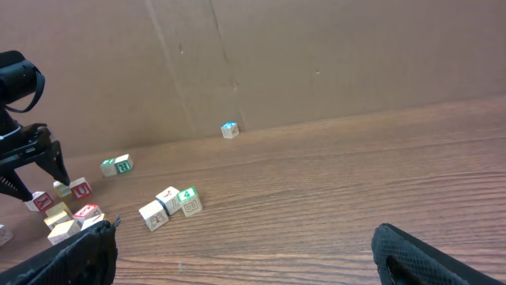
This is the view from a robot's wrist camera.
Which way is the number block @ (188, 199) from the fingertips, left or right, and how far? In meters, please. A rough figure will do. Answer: Roughly 0.10 m to the left.
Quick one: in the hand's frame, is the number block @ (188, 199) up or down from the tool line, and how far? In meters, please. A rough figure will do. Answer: Shift 0.17 m down.
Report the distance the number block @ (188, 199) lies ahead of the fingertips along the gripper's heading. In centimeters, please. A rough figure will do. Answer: Roughly 25 cm.
